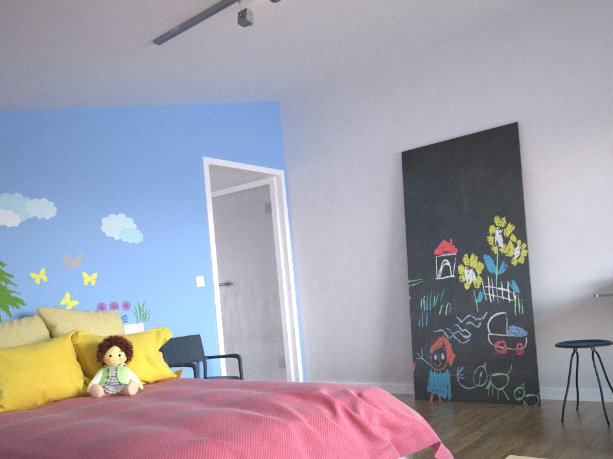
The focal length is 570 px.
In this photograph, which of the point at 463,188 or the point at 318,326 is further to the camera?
the point at 318,326

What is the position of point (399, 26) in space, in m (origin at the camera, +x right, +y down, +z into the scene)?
(0.62, -1.35, 3.92)

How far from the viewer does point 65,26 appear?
2.49 meters

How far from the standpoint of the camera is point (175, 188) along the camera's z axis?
4.54 metres

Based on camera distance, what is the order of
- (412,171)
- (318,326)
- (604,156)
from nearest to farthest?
(604,156) < (412,171) < (318,326)

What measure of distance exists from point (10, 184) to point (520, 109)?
3.51 meters

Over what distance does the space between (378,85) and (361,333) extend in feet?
7.09

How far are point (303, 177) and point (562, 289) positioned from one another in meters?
2.53

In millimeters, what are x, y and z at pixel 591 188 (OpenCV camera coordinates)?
(1937, -279, 3943)

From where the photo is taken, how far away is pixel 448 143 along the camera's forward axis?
457 cm

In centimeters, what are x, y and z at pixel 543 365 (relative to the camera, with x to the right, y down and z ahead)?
(170, 98, 408)

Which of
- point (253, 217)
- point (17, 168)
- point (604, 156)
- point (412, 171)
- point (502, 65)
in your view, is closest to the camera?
point (17, 168)

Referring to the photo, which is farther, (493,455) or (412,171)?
(412,171)

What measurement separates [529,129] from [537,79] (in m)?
0.35

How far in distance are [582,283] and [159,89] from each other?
3200 mm

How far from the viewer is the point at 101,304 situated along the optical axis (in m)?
3.88

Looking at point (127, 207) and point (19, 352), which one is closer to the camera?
point (19, 352)

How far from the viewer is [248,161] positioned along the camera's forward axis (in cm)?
526

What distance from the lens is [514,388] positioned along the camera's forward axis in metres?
3.98

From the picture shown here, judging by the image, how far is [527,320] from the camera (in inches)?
157

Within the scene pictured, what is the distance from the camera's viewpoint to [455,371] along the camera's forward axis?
4.27 m

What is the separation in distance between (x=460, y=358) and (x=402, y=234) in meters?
1.14

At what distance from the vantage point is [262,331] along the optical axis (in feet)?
18.4
